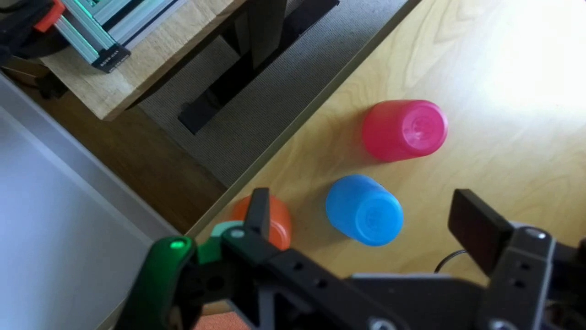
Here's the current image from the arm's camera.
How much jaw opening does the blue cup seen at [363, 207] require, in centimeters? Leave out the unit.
6.3
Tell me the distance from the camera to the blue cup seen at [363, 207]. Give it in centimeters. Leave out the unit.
33.2
